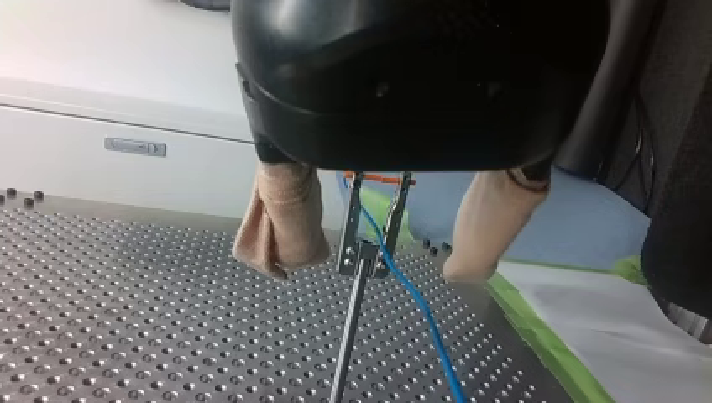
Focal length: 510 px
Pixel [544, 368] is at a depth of 44.8 centimeters.
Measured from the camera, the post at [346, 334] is 30.4 centimeters away.
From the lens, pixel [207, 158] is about 106.3 centimeters away.
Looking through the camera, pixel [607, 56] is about 112.9 centimeters away.
